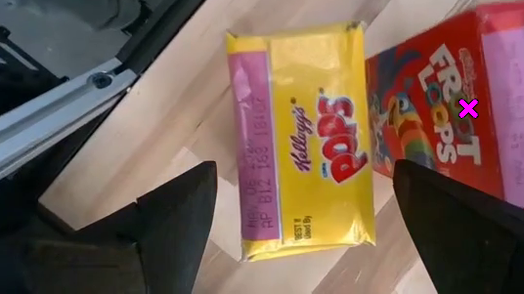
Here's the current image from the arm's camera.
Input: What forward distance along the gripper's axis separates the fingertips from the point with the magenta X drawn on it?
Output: Approximately 0.7 centimetres.
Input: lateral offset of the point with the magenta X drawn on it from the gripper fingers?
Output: Right: 5.4 centimetres.
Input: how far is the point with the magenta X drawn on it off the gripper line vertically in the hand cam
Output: Up: 2.1 centimetres.
